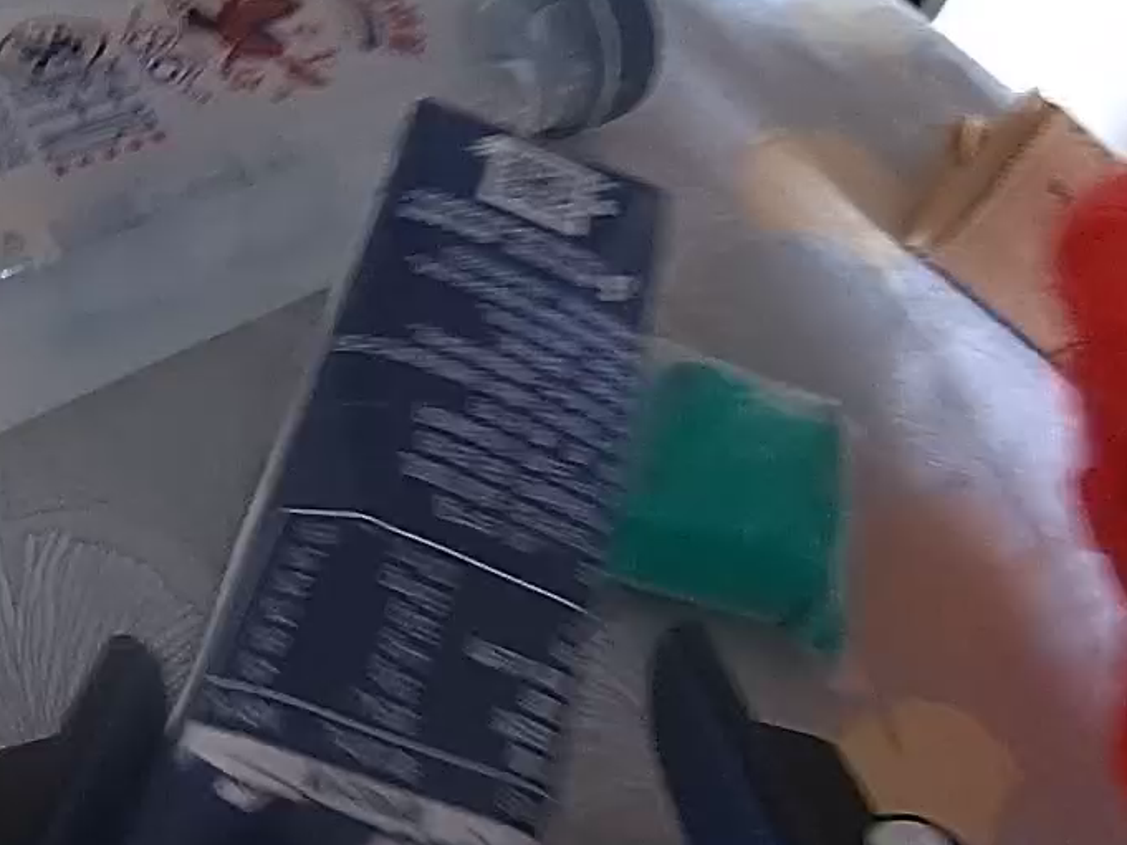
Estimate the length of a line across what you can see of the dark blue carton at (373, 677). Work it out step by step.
Physical size ≈ 3.8 cm
Opposite edges: (212, 627), (564, 737)
Size in pixels = sqrt((564 - 212)^2 + (737 - 627)^2) = 369 px
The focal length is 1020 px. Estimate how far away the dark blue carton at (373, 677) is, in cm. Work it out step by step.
Depth = focal length * physical size / size in pixels = 1020 * 3.8 / 369 = 10.5 cm
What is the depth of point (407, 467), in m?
0.109
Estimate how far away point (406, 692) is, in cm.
9.8
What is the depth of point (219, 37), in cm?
14.8
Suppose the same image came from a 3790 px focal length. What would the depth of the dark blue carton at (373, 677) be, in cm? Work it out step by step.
Depth = focal length * physical size / size in pixels = 3790 * 3.8 / 369 = 39.0 cm
